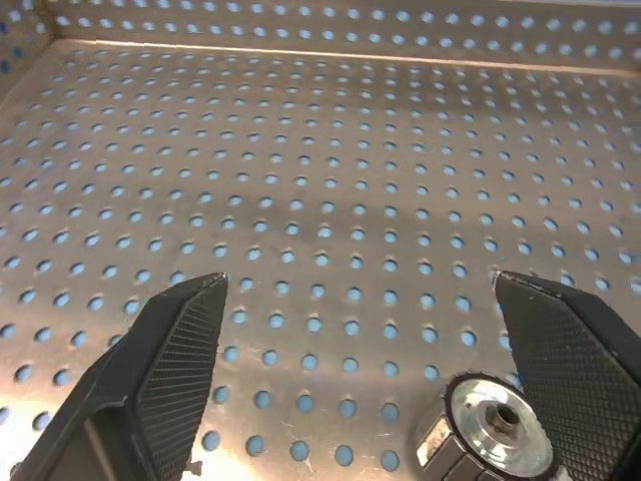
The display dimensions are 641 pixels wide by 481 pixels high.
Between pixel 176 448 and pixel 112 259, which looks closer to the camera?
pixel 176 448

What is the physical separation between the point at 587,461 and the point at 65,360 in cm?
19.6

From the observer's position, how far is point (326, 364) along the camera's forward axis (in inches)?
7.14

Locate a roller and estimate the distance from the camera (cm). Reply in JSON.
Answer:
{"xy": [499, 422], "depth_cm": 13.4}

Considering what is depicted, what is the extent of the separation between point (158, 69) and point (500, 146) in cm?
26.4

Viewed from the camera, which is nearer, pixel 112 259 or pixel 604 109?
pixel 112 259

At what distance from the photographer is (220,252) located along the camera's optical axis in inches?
8.59

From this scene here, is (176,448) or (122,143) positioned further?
(122,143)

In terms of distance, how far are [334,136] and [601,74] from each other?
0.23 meters

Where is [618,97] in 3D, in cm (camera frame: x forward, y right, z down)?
(30.1, 23.4, -10.9)

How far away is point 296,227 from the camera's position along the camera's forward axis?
0.23 m

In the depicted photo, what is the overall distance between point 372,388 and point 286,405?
0.125ft

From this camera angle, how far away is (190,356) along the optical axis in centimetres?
7.7

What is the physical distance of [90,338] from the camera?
0.19 m

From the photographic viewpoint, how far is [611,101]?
29.9cm

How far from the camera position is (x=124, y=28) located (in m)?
0.33

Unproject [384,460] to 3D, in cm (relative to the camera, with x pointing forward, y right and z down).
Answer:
(15.9, 2.8, 8.9)

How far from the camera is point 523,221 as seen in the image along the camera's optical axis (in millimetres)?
235
